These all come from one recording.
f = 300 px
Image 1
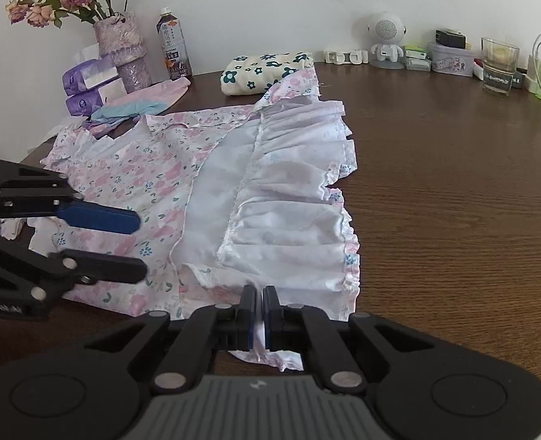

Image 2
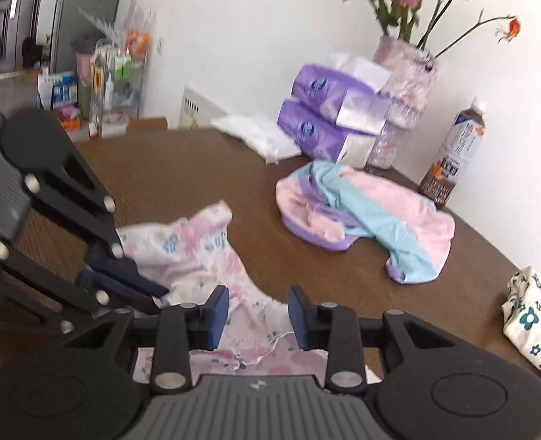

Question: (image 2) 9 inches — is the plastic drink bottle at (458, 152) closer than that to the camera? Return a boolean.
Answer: False

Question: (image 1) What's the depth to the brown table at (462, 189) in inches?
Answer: I'd say 9.7 inches.

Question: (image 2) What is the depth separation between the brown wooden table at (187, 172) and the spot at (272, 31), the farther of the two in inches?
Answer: By about 16.1 inches.

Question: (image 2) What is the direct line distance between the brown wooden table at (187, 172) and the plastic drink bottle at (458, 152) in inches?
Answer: Looks like 17.2 inches.

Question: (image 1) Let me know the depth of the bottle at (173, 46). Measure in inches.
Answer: Its depth is about 25.7 inches.

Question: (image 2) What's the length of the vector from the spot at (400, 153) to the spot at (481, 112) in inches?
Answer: Around 7.8 inches.

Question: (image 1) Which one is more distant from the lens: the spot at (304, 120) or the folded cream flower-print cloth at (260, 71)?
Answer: That would be the folded cream flower-print cloth at (260, 71).

